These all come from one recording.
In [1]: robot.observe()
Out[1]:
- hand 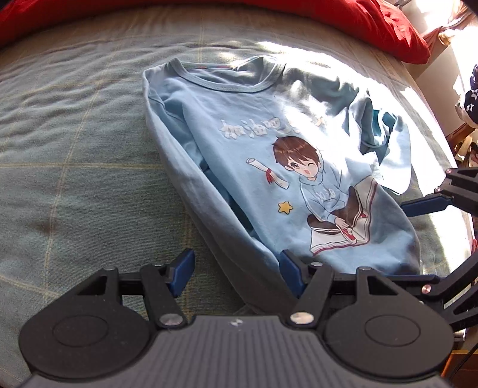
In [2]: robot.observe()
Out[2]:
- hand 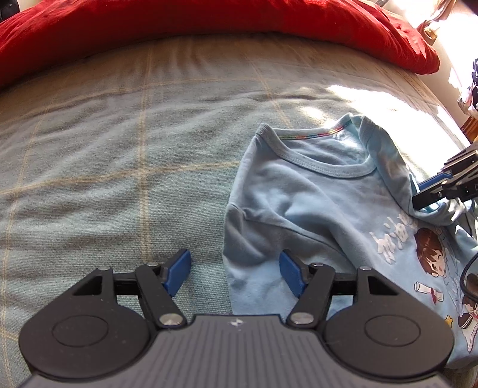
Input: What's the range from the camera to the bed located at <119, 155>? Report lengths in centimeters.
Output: About 19 centimetres
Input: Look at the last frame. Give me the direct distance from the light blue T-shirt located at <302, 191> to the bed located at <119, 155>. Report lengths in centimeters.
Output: About 17 centimetres
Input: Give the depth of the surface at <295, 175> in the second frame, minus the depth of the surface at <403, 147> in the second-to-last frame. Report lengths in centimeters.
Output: -7 centimetres
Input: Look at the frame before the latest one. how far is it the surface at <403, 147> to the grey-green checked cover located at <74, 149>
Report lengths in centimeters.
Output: About 44 centimetres
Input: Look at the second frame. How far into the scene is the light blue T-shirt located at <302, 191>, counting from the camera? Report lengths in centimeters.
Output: About 18 centimetres
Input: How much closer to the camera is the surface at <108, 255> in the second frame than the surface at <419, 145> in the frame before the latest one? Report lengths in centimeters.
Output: 22 centimetres
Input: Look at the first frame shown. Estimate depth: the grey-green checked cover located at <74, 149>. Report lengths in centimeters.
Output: About 21 centimetres
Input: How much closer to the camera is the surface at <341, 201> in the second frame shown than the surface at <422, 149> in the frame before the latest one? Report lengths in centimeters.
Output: 17 centimetres
